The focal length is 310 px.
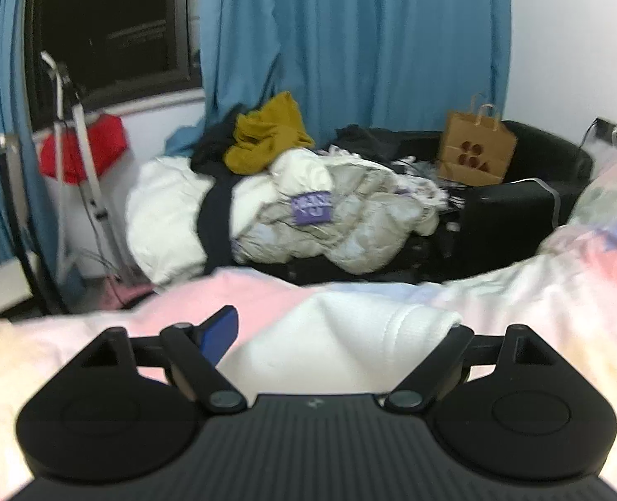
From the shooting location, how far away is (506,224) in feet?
2.205

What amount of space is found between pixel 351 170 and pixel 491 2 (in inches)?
47.96

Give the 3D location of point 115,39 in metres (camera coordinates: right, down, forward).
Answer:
(-0.869, -0.918, 0.921)

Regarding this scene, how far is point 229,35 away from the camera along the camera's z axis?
847 mm

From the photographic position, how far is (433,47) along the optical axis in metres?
1.017

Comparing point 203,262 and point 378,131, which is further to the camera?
point 378,131

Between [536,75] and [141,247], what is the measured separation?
165.8 cm

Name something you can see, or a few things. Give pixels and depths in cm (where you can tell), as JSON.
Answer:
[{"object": "brown paper bag", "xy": [475, 150], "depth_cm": 103.4}, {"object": "black seat", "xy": [519, 212], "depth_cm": 65.2}, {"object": "white ribbed cuff", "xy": [399, 324]}]

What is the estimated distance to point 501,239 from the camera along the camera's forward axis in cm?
69.8

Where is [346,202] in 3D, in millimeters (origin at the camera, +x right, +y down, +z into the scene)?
(95, -122, 773)

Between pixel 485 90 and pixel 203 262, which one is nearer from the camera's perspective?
pixel 203 262

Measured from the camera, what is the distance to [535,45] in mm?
860

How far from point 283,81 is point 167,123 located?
493 mm

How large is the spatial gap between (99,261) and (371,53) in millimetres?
1512

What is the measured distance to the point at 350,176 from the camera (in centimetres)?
77.0

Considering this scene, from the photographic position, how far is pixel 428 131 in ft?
3.941

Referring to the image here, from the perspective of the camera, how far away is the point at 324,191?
0.740m

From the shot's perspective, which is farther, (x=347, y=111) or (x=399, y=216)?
(x=347, y=111)
